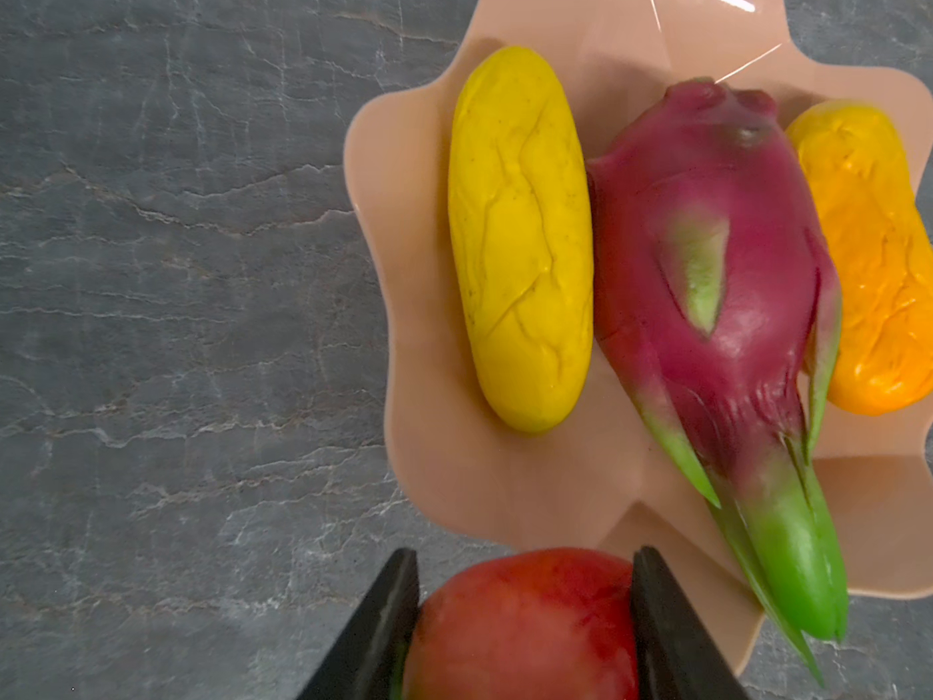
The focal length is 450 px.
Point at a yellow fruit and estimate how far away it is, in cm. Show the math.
Position in the image: (518, 242)
Endpoints: (452, 246), (591, 234)
Size in pixels = sqrt((591 - 452)**2 + (246 - 234)**2) = 140 px
Real size ~ 4.6 cm
Distance = focal length * real size / size in pixels = 450 * 4.6 / 140 = 14.8 cm
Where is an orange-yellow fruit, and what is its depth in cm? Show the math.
Position in the image: (868, 262)
Endpoints: (848, 103), (895, 410)
Size in pixels = sqrt((895 - 848)**2 + (410 - 103)**2) = 311 px
Real size ~ 11.1 cm
Distance = focal length * real size / size in pixels = 450 * 11.1 / 311 = 16.1 cm
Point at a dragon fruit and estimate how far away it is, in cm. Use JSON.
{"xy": [709, 269], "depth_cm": 13.1}
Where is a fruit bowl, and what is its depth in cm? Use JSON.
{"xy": [688, 21], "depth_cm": 19.7}
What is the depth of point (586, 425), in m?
0.184
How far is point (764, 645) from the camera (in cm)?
20.3
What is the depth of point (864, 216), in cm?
16.6
